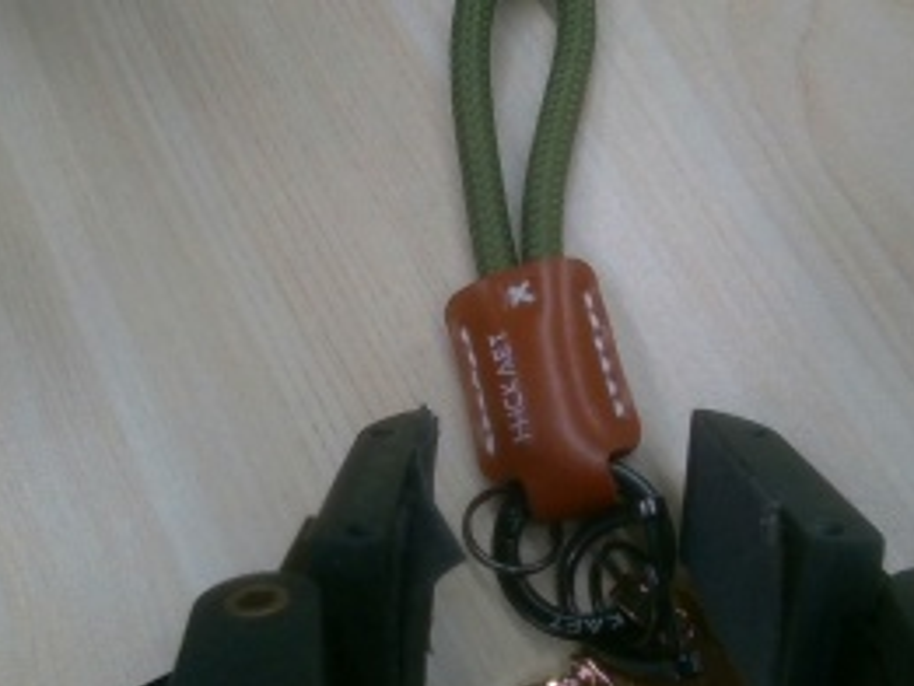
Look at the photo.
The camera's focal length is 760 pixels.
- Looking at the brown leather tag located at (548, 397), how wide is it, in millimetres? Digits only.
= 24
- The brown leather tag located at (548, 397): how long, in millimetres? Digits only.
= 39
